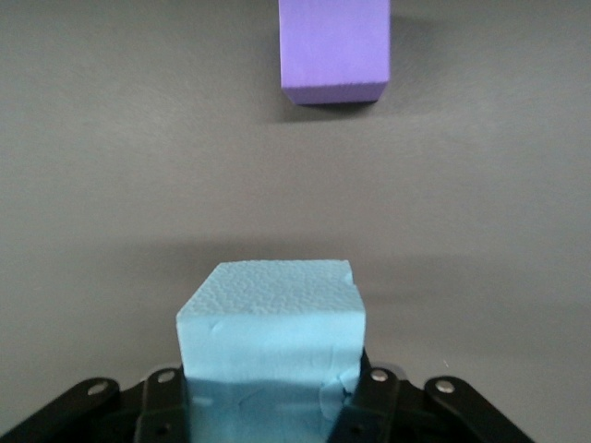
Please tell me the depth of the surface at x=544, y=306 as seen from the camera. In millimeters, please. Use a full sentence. Measured from the camera, the surface at x=544, y=306 is 255 millimeters away.
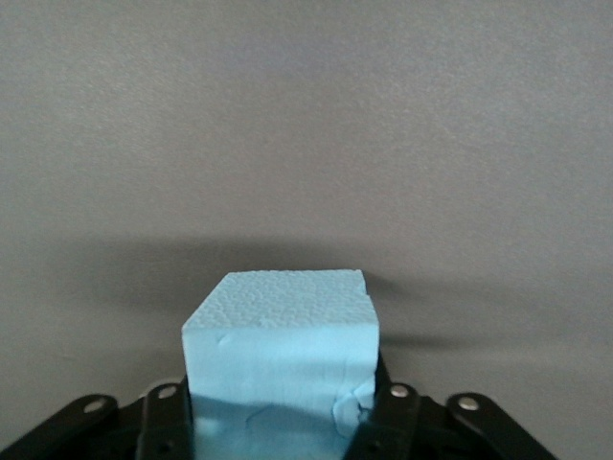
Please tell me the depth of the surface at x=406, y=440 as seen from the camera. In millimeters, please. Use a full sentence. Measured from the camera, the surface at x=406, y=440 is 87 millimeters away.
